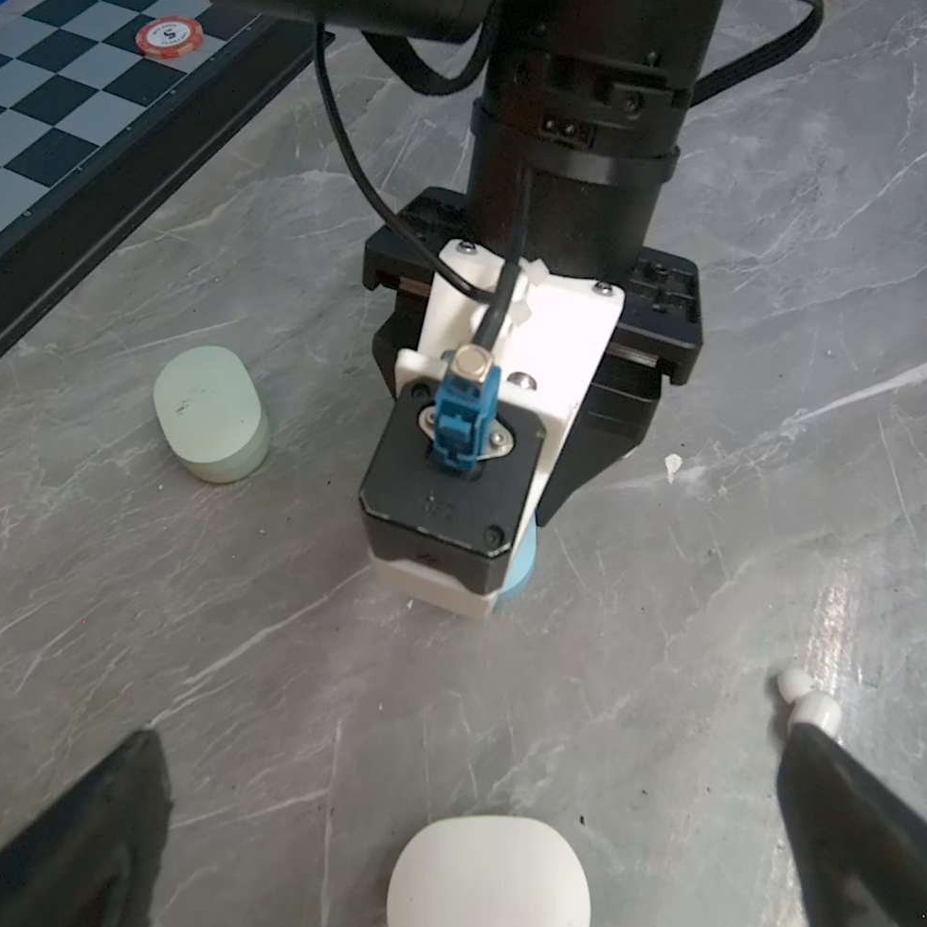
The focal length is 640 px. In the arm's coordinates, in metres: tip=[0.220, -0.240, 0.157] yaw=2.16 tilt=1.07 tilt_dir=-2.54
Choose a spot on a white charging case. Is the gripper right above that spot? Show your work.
White charging case: pixel (489, 895)
Spot straight below the gripper: (478, 821)
Offset right in the image ≈ 0.003 m
Offset up in the image ≈ -0.017 m
Image right, in the arm's axes = (cos(yaw), sin(yaw)) = (cos(2.16), sin(2.16)) = (-0.556, 0.831)
Image up, in the arm's axes = (-sin(yaw), cos(yaw)) = (-0.831, -0.556)
Move = offset right · image right + offset up · image up = 0.003 · (-0.556, 0.831) + (-0.017) · (-0.831, -0.556) = (0.012, 0.012) m
Goal = tip + move = (0.220, -0.240) + (0.012, 0.012) = (0.232, -0.228) m
Distance to move = √(0.012² + 0.012²) = 0.017 m
Lined up (within 0.02 m)? 0.017 < 0.02, so yes
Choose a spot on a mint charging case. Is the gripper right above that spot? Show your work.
Mint charging case: pixel (210, 414)
Spot straight below the gripper: (478, 821)
Offset right in the image ≈ -0.111 m
Offset up in the image ≈ 0.137 m
Image right, in the arm's axes = (cos(yaw), sin(yaw)) = (cos(2.16), sin(2.16)) = (-0.556, 0.831)
Image up, in the arm's axes = (-sin(yaw), cos(yaw)) = (-0.831, -0.556)
Move = offset right · image right + offset up · image up = -0.111 · (-0.556, 0.831) + 0.137 · (-0.831, -0.556) = (-0.052, -0.168) m
Goal = tip + move = (0.220, -0.240) + (-0.052, -0.168) = (0.168, -0.408) m
Distance to move = √((-0.052)² + (-0.168)²) = 0.176 m
Lined up (within 0.02 m)? 0.176 ≥ 0.02, so no
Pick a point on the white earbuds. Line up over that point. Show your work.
White earbuds: pixel (805, 701)
Spot straight below the gripper: (478, 821)
Offset right in the image ≈ 0.115 m
Offset up in the image ≈ 0.033 m
Image right, in the arm's axes = (cos(yaw), sin(yaw)) = (cos(2.16), sin(2.16)) = (-0.556, 0.831)
Image up, in the arm's axes = (-sin(yaw), cos(yaw)) = (-0.831, -0.556)
Move = offset right · image right + offset up · image up = 0.115 · (-0.556, 0.831) + 0.033 · (-0.831, -0.556) = (-0.091, 0.077) m
Goal = tip + move = (0.220, -0.240) + (-0.091, 0.077) = (0.129, -0.163) m
Distance to move = √((-0.091)² + 0.077²) = 0.119 m
Lined up to begin with (within 0.02 m)? 0.119 ≥ 0.02, so no
